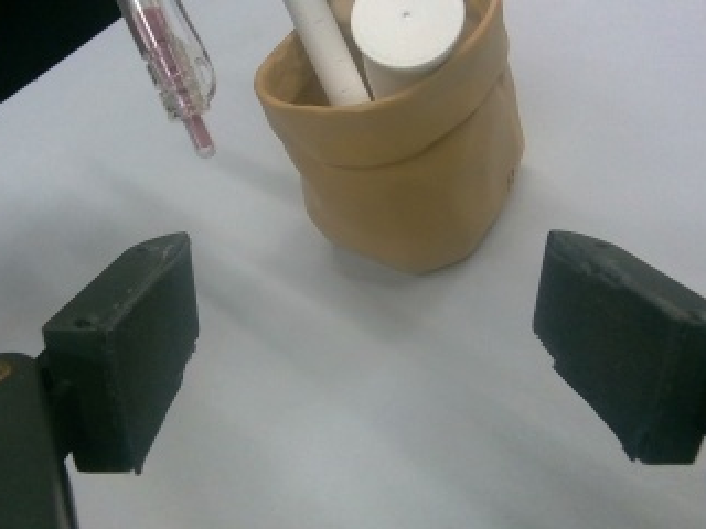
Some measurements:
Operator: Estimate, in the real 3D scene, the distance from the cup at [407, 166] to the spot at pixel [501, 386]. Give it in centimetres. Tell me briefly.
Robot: The Euclidean distance from the cup at [407, 166] to the spot at pixel [501, 386] measures 7.2cm.
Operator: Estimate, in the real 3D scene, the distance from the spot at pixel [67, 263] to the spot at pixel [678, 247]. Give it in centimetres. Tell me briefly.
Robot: The Euclidean distance from the spot at pixel [67, 263] to the spot at pixel [678, 247] measures 26.6cm.
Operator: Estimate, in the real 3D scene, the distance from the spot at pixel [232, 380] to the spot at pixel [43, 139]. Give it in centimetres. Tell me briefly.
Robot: The Euclidean distance from the spot at pixel [232, 380] to the spot at pixel [43, 139] measures 27.7cm.
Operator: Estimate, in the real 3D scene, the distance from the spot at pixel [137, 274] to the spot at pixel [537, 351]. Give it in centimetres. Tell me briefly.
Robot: The Euclidean distance from the spot at pixel [137, 274] to the spot at pixel [537, 351] measures 11.9cm.
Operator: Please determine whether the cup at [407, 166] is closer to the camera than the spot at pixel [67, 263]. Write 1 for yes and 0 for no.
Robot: 1
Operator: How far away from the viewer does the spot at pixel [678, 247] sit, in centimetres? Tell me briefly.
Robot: In camera coordinates, the spot at pixel [678, 247] has a depth of 15.8cm.
